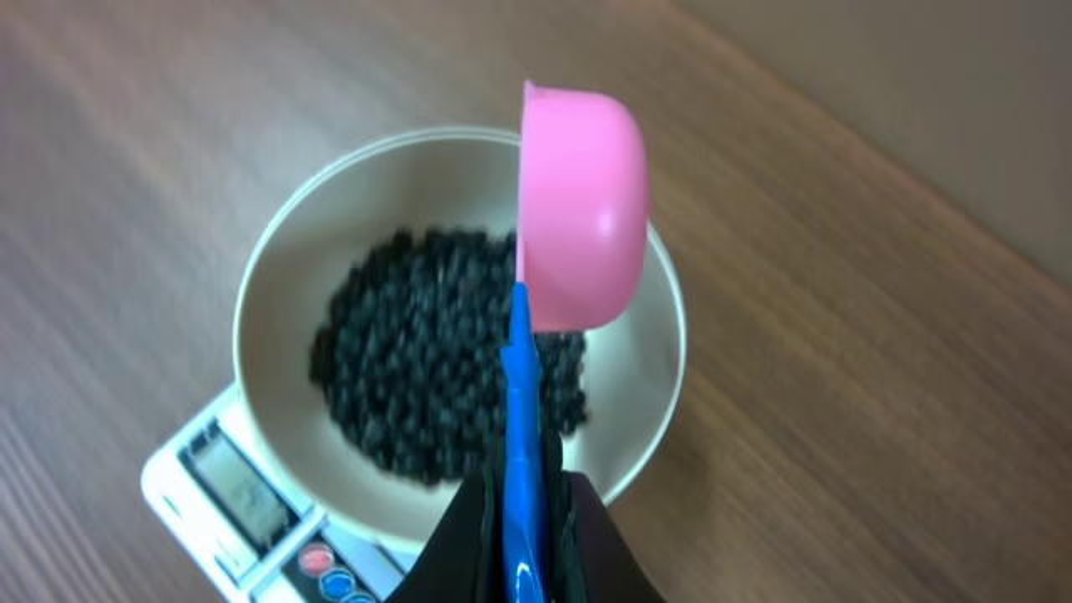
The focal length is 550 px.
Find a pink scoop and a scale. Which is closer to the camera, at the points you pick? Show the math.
Pink scoop: pixel (582, 195), depth ≈ 13.7 cm
Scale: pixel (277, 555), depth ≈ 24.2 cm
Depths: 13.7 < 24.2
Answer: pink scoop
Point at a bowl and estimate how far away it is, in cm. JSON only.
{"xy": [432, 176], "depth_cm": 24.9}
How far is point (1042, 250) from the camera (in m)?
0.361
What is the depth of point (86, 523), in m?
0.255
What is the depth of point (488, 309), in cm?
25.0
